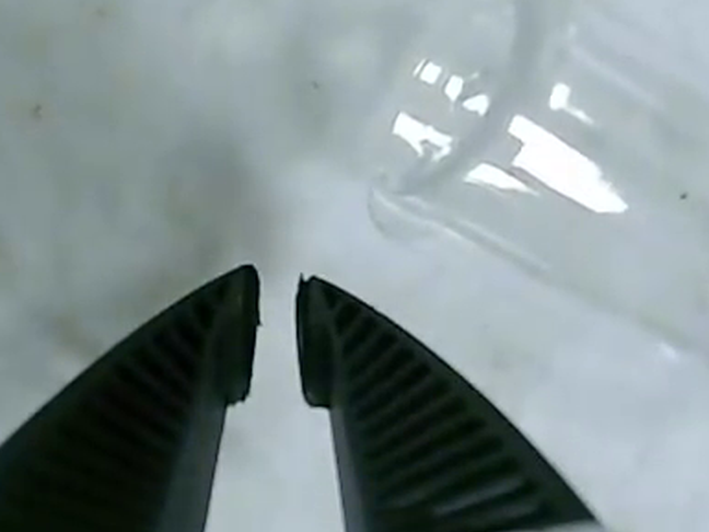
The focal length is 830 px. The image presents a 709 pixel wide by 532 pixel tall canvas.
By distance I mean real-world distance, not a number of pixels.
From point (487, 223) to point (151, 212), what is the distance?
0.056 metres

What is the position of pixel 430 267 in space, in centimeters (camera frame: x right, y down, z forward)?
(1.3, 0.0, 14.1)

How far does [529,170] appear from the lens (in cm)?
14.2

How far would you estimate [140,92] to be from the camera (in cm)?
12.4

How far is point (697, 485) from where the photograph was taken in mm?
165

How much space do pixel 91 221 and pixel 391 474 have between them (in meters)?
0.062

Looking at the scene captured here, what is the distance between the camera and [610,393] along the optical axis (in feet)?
0.510

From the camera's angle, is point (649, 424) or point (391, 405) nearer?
point (391, 405)

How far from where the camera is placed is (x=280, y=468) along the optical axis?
0.142 meters

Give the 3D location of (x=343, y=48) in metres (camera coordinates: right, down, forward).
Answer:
(-0.002, -0.034, 0.130)

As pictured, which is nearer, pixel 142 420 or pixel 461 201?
pixel 142 420

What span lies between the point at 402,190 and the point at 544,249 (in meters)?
0.028

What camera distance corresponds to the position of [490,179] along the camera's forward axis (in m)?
0.141

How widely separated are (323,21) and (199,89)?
0.073 ft

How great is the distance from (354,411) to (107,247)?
1.90 inches

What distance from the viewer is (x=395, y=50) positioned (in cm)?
13.2

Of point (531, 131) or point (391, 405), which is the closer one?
point (391, 405)

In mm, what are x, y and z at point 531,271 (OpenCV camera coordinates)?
(31, 1, 146)

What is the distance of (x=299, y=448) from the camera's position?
0.465ft

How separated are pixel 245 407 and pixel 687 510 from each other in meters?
0.089

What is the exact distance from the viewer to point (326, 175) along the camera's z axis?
13.3cm
